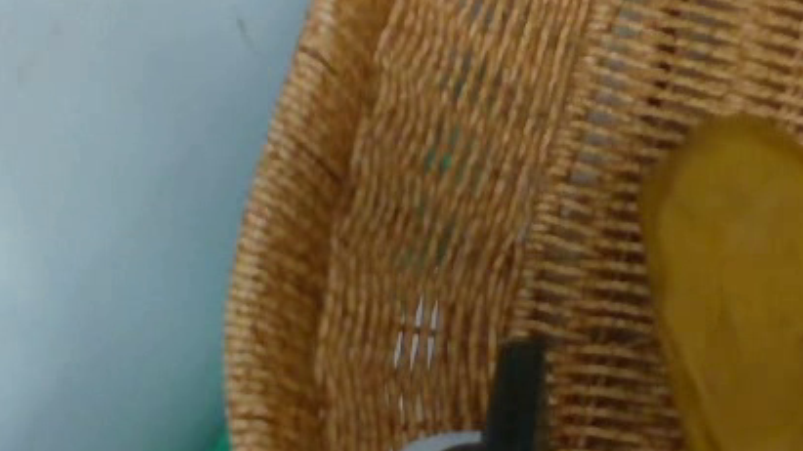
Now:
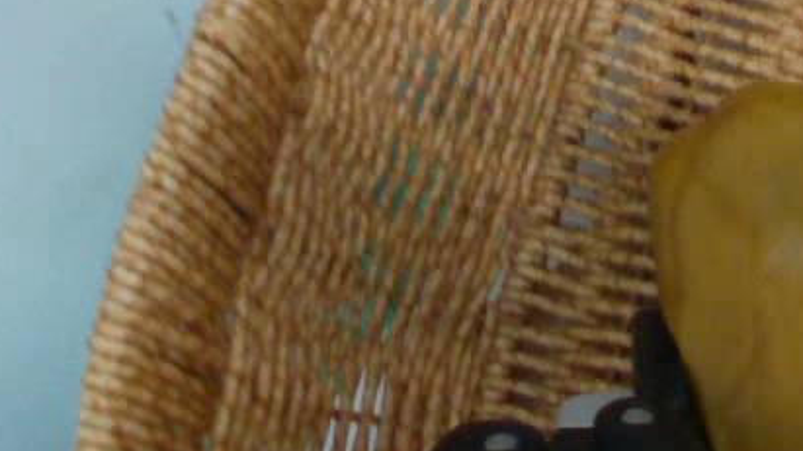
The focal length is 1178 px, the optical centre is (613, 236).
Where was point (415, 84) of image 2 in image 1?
[454, 77]
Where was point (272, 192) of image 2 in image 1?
[353, 161]
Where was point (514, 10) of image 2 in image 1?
[530, 16]
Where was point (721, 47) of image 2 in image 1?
[694, 40]
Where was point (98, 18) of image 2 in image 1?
[193, 33]
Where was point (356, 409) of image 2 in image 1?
[417, 324]
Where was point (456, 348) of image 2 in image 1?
[492, 278]
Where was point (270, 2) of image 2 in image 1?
[349, 22]
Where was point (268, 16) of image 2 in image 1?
[348, 32]
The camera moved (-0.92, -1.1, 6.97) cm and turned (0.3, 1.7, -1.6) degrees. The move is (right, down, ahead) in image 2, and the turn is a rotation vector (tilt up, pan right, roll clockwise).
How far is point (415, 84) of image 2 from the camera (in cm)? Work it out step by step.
Same point in image 1: (454, 77)
Lens distortion: small
Corrected for the turn = (454, 77) rotated by (-0.3, -1.7, 1.6) degrees = (423, 78)
Disparity in x = 423 - 415 = 8 px, too small to triangulate
Depth ≈ 24.1 cm
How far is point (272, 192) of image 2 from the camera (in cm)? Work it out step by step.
Same point in image 1: (353, 161)
Lens distortion: small
Corrected for the turn = (353, 161) rotated by (-0.3, -1.7, 1.6) degrees = (318, 159)
Disparity in x = 318 - 272 = 46 px
Pixels from centre = 318 - 613 = -295 px
Depth = (focal length × move right - pixels from centre × move ahead) / disparity = (1178 × (-0.92) - (-295) × 6.97) / 46 = (-1083.76 - (-2056.15)) / 46 = 972.39 / 46 = 21.1 cm
